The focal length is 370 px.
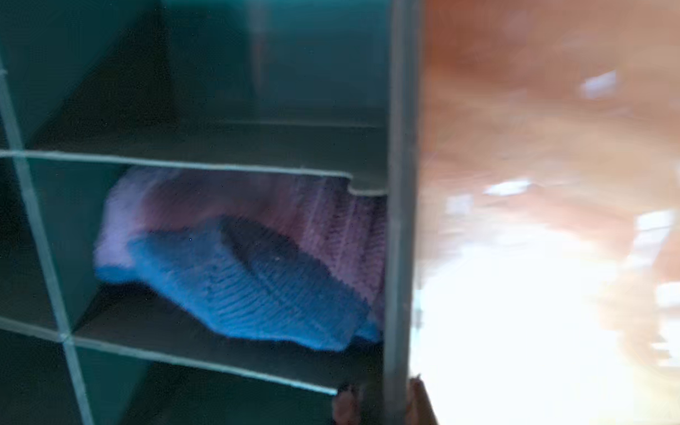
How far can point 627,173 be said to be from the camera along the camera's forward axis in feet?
0.41

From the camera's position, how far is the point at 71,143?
11.8cm

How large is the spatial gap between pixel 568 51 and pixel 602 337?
0.349 ft

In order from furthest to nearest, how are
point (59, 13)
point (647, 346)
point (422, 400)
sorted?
point (647, 346), point (59, 13), point (422, 400)

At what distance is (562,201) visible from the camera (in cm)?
13.4

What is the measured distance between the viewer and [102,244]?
5.10 inches

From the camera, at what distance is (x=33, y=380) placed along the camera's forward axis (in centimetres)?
18.5

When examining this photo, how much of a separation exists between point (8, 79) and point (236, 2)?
73 mm

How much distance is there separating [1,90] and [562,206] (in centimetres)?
17.9

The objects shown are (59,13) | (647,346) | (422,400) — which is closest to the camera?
(422,400)

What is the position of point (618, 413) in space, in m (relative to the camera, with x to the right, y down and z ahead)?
(0.119, 0.080, 0.153)

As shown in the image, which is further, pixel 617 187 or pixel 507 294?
pixel 507 294

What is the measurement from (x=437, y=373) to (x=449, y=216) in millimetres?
73

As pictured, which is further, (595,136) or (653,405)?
(653,405)

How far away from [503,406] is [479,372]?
0.02 m

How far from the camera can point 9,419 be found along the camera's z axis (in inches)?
6.71

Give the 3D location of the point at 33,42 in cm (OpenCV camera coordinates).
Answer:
(-8.6, -4.5, 11.1)

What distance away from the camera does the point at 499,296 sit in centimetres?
15.3

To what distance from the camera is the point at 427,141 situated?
0.470 feet

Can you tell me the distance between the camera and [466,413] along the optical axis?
177 mm

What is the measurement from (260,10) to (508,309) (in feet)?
0.49

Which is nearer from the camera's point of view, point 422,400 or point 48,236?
point 422,400

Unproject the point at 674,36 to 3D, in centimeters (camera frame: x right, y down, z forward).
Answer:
(10.8, -5.3, 10.7)
